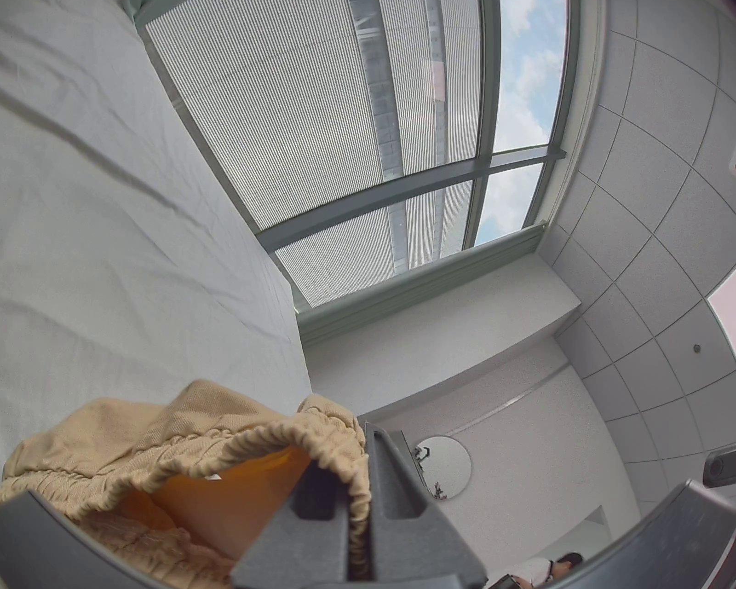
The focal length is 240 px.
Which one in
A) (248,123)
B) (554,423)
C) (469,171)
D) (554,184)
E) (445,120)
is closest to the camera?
(248,123)

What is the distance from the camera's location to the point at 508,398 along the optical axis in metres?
2.273

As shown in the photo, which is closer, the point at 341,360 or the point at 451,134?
the point at 451,134

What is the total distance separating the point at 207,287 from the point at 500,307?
2351 mm

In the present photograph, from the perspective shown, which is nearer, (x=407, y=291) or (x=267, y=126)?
(x=267, y=126)

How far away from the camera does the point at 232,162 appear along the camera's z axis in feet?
3.271

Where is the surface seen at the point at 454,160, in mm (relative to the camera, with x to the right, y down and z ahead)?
(616, -939, 1508)

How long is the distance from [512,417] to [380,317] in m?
1.819

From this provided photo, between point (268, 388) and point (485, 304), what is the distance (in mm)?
2096

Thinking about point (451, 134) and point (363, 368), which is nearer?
point (451, 134)

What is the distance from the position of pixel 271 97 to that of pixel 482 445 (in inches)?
126.07

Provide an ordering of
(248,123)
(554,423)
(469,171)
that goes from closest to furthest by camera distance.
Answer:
(248,123) → (469,171) → (554,423)

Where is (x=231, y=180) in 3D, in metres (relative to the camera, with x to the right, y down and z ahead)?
(-0.706, -0.607, 1.062)

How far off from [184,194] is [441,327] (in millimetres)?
2083

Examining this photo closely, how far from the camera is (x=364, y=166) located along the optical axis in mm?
1330

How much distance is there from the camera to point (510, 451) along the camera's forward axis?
1.999 m

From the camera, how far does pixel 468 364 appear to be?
76.30 inches

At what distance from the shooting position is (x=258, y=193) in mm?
1189

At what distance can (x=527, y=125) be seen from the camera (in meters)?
1.423

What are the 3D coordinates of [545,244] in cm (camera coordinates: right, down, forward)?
(196.0, -56.4, 227.5)

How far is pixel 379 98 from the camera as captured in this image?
3.379 ft

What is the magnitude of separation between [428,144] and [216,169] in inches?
48.63

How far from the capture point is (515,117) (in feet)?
4.393
